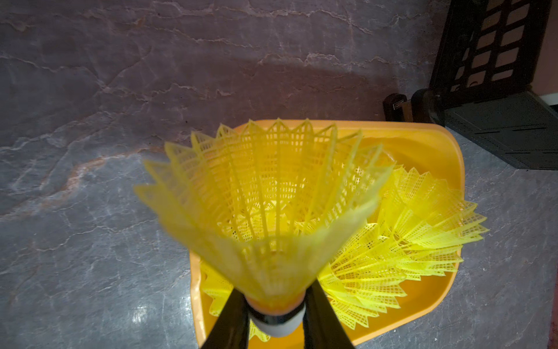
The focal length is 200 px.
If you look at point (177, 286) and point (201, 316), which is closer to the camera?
point (201, 316)

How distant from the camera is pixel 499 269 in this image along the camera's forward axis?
347 mm

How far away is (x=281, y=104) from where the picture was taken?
190 millimetres

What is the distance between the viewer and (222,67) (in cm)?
17.0

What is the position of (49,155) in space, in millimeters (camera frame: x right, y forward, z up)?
(-159, 137, 11)

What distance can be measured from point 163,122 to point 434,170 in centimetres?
26.2

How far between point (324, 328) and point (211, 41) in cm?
19.6

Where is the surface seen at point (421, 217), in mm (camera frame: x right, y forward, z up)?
(109, 147, -31)

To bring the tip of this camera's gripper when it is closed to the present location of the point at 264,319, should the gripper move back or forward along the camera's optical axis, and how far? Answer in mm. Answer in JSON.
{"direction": "back", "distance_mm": 25}

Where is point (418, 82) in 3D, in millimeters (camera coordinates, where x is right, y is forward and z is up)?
(179, 248, 108)

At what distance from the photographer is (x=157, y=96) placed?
0.156 m

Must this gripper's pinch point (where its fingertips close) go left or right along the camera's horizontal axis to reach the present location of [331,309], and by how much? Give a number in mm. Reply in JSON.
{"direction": "right", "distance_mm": 19}

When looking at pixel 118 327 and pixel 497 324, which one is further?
pixel 497 324

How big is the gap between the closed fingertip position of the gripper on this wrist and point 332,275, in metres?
0.060

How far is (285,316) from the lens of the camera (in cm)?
6.9

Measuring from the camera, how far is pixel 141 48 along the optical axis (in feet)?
0.493

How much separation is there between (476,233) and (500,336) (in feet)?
1.434

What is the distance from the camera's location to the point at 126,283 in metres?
0.158

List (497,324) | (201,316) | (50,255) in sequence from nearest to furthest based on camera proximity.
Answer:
(201,316)
(50,255)
(497,324)

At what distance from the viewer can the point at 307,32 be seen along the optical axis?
0.194m

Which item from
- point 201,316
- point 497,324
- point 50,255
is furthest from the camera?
point 497,324

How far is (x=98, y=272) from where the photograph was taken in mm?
152

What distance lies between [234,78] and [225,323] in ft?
0.550

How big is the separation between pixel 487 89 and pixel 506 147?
0.143 meters

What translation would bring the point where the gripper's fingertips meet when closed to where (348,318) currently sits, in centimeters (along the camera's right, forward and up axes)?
(5.0, 3.9, -4.3)

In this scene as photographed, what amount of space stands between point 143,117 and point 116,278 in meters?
0.122

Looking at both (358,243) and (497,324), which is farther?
(497,324)
